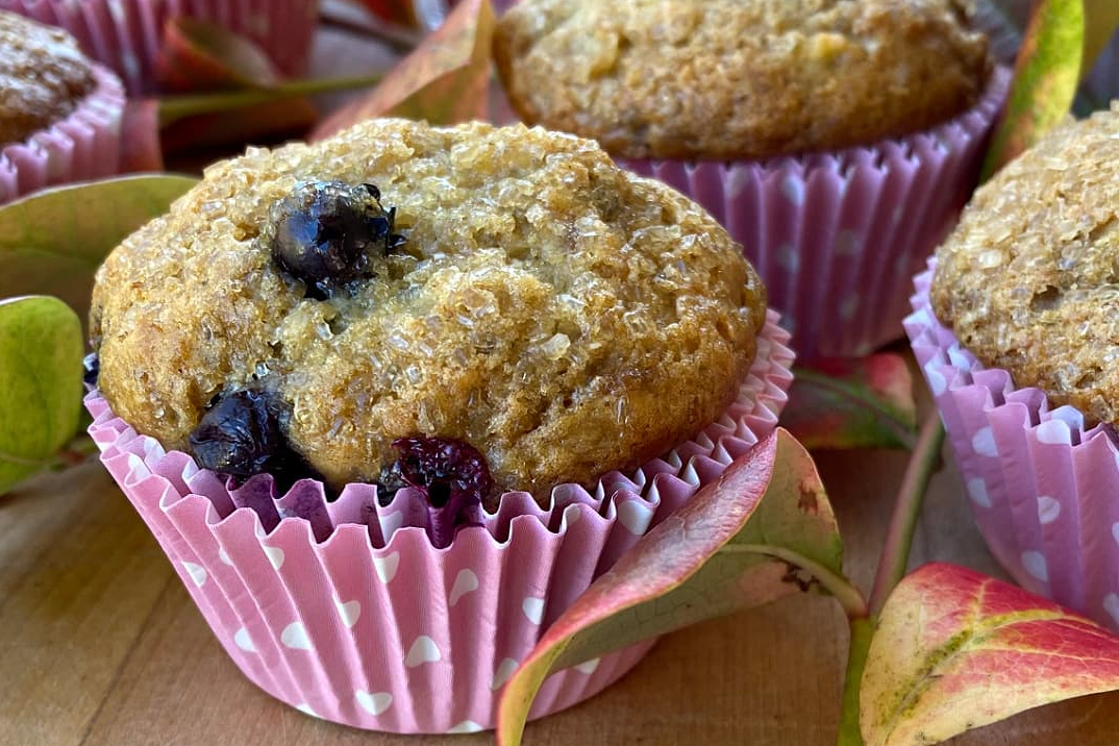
From where the picture was taken, the autumn leaf seen at (681,590) is about 21.1 cm away.
The distance from the camera to pixel (451,56) is 27.1 cm.
As far as I can tell, the golden brown muffin crust seen at (442,315) is 21.3 cm from the camera.
From the lens, the dark blueberry in muffin seen at (331,234) is about 21.6 cm away.
